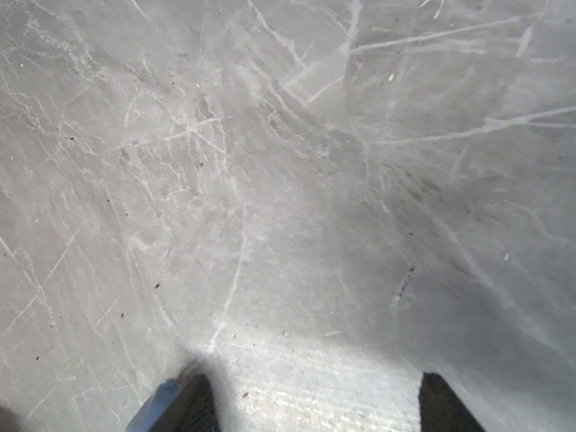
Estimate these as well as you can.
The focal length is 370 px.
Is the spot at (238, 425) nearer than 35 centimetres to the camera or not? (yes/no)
Yes.

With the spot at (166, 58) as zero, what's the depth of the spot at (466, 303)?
-5.3 centimetres.

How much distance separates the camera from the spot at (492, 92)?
13.0 centimetres.

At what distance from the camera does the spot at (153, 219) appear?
18.8 centimetres.

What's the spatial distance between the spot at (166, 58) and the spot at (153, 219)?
7.6 centimetres.

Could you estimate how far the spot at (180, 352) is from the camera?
18.1 centimetres.

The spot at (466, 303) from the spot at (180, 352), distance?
12.8 centimetres.

